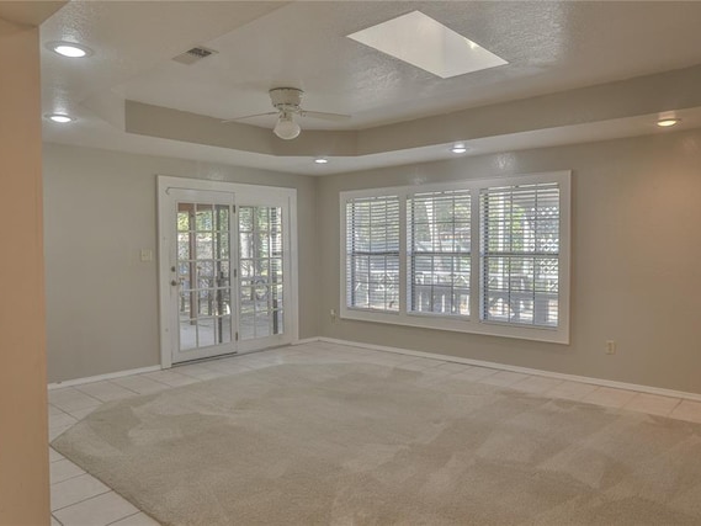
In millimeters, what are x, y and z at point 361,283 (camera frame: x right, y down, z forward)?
(144, 270, 6663)

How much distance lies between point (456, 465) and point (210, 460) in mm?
1461

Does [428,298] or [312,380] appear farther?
[428,298]

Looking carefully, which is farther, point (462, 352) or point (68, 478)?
point (462, 352)

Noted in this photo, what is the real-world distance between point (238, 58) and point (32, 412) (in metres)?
2.40

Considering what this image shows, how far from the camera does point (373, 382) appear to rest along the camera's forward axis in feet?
15.9

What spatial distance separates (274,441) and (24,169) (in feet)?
7.55

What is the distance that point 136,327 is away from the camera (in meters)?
5.31

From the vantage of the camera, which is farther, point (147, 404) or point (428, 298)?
point (428, 298)

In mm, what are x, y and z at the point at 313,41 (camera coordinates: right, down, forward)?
(-215, -1298, 3040)

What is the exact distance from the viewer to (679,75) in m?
3.58

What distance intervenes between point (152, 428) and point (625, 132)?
438 cm

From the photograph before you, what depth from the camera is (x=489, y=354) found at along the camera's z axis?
546 cm

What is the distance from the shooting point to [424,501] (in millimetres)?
2591

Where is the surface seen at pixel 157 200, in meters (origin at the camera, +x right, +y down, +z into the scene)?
(-2.01, -0.65, 5.41)

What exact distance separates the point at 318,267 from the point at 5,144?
5447 mm

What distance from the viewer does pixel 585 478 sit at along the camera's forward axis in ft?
9.25

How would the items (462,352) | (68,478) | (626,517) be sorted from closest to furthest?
(626,517)
(68,478)
(462,352)

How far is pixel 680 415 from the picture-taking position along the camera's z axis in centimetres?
387

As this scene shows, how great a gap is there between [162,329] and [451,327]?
3.11 m

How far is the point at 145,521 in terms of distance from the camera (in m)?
2.48

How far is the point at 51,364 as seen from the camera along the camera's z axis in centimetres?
472

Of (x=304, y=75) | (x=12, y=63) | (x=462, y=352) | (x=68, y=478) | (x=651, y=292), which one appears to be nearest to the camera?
(x=12, y=63)
